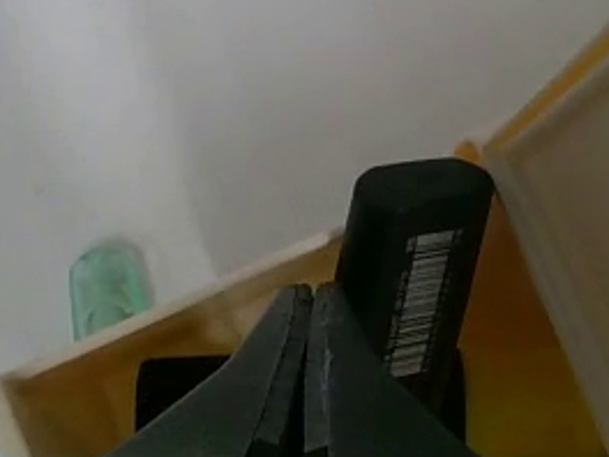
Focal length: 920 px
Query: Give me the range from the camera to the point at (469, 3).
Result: Estimated at 32.5 cm.
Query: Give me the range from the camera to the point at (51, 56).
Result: Estimated at 31.2 cm.
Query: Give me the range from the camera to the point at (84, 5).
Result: Estimated at 31.5 cm.
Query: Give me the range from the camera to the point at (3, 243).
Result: Estimated at 30.2 cm.
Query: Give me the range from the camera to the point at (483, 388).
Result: Estimated at 20.8 cm.
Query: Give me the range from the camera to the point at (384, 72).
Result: Estimated at 31.9 cm.
